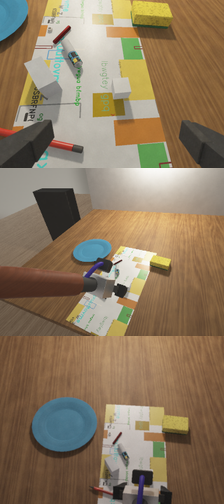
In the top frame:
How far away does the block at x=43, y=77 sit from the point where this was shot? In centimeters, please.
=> That's 18.7 cm.
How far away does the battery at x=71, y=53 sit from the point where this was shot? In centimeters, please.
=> That's 23.4 cm.
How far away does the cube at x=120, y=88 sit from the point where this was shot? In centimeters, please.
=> That's 19.7 cm.
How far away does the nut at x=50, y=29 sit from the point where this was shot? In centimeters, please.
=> That's 27.9 cm.
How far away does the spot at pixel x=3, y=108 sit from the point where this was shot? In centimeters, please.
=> That's 19.5 cm.
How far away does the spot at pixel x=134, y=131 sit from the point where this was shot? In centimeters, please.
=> That's 19.3 cm.
